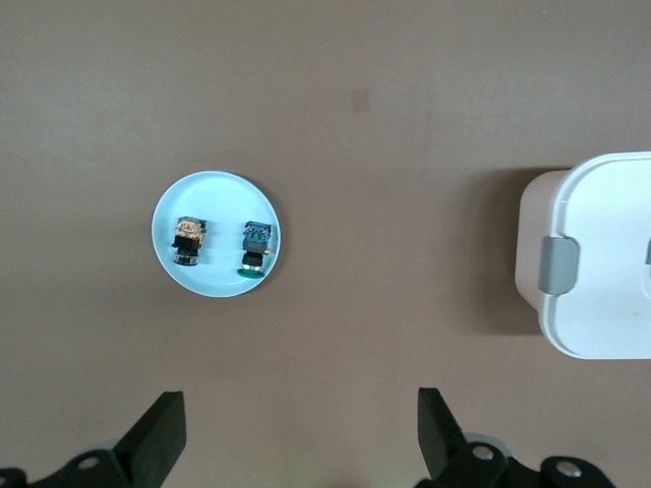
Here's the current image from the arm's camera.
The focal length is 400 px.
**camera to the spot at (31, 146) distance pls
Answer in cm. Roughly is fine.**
56 cm

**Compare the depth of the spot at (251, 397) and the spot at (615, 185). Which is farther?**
The spot at (251, 397)

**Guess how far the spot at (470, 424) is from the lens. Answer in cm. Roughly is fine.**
65 cm

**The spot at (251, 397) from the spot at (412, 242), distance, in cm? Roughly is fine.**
36 cm

